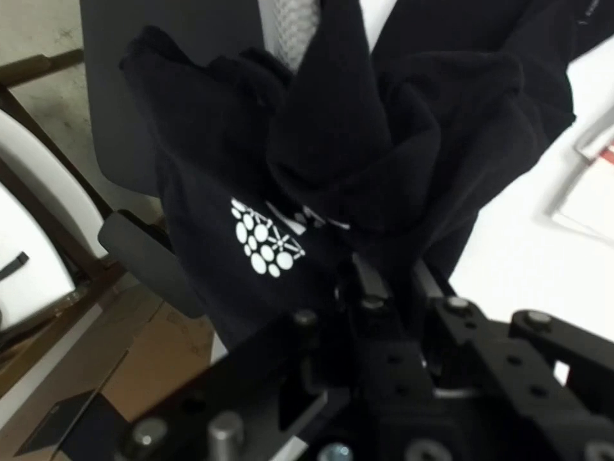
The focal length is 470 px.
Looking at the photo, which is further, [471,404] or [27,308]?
[27,308]

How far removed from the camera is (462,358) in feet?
0.35

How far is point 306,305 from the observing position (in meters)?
0.20

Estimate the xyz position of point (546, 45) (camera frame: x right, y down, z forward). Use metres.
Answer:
(0.199, -0.154, 0.394)

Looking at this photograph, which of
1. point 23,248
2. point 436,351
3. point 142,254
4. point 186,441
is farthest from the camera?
point 23,248

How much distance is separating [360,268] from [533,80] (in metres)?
0.31

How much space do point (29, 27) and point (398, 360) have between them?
140.1 cm

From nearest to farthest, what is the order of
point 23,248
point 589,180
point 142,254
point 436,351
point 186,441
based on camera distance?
1. point 186,441
2. point 436,351
3. point 589,180
4. point 142,254
5. point 23,248

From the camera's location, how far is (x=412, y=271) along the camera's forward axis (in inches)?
6.08

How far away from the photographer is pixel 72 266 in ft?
2.88

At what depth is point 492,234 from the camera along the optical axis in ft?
1.74

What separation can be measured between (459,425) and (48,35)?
54.47 inches

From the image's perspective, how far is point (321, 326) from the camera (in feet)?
0.39

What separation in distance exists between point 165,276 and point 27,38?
92.3cm

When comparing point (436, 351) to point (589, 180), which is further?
point (589, 180)

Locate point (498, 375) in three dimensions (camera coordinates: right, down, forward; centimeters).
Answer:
(3.8, 2.9, 9.4)

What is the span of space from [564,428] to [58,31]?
137.8cm

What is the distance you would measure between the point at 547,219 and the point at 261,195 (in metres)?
0.42

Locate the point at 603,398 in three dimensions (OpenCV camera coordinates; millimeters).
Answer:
(67, 38, 107)

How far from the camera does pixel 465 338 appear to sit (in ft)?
0.36

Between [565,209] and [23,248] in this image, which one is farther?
[23,248]

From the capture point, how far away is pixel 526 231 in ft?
1.71

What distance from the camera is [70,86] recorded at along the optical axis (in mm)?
1212
